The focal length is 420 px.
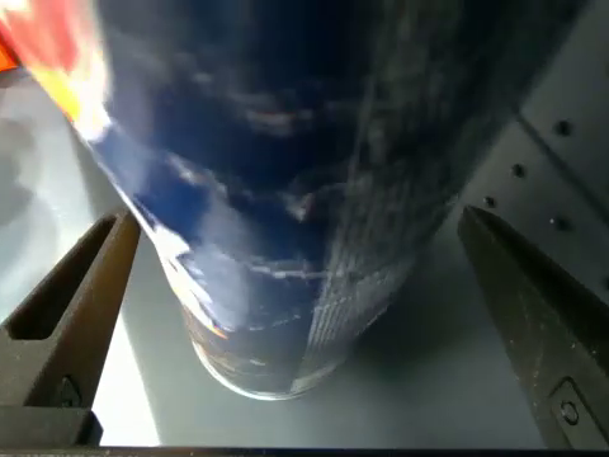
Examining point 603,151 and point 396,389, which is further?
point 396,389

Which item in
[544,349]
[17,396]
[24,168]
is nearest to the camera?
[17,396]

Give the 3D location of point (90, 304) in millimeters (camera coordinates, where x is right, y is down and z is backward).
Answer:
(-45, 16, -85)

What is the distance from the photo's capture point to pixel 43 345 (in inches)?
2.78

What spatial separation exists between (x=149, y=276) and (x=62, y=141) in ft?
0.344

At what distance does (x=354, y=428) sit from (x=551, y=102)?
145 millimetres

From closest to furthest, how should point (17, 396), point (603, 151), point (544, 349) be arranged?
point (17, 396)
point (544, 349)
point (603, 151)

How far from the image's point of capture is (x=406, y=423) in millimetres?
178

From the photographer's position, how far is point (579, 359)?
7.8cm

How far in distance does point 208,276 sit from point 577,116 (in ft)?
0.447

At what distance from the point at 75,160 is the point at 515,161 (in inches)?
8.79

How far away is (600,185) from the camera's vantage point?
148 mm

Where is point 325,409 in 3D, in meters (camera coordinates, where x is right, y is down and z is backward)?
(0.009, 0.077, -0.179)

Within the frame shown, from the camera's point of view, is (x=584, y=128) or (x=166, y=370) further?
(x=166, y=370)

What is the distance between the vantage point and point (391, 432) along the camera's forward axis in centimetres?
17.7

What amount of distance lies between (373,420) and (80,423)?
0.144m

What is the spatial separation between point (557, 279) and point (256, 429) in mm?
131

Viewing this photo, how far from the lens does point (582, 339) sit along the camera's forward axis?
0.258 feet

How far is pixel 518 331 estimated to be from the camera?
0.321 feet

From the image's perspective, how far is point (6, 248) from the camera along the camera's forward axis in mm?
203

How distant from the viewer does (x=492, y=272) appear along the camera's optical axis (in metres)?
0.107

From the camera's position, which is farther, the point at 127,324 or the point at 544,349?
the point at 127,324

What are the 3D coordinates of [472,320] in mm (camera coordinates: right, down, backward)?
(77, 42, -198)
